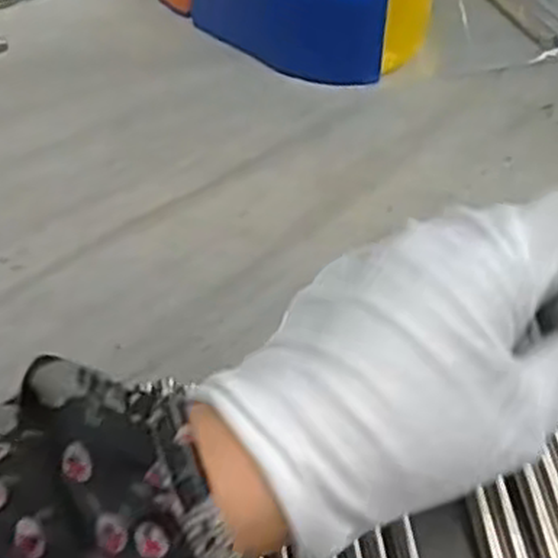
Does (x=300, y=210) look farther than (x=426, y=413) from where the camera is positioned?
Yes

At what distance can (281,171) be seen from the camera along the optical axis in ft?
1.300

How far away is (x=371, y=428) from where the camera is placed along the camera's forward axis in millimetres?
201

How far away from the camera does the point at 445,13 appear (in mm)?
453

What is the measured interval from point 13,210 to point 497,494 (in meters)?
0.236

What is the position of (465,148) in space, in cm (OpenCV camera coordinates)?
(8.7, -6.1, 39.9)

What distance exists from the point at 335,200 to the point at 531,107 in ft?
0.364

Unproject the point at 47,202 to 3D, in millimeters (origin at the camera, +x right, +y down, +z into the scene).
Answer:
(-101, -34, 390)

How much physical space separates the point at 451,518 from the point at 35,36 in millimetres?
323

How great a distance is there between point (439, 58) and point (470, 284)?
0.256 metres

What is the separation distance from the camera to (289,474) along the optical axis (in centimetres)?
19.7

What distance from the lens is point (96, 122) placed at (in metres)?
0.421

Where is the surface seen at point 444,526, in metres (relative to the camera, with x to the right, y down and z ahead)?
(0.056, 0.084, 0.290)

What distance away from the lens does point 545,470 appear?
29.8cm

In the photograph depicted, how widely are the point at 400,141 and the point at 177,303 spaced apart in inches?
5.16

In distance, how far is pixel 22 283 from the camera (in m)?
0.365

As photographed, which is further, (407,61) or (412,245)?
(407,61)

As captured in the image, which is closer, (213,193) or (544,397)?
(544,397)

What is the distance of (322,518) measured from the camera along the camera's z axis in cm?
20.0

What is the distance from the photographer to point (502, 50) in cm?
43.7

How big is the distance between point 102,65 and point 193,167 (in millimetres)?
86

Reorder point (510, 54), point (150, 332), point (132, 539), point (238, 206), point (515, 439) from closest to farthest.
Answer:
point (132, 539) < point (515, 439) < point (150, 332) < point (238, 206) < point (510, 54)

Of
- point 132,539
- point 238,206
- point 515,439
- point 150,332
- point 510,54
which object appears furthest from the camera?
point 510,54
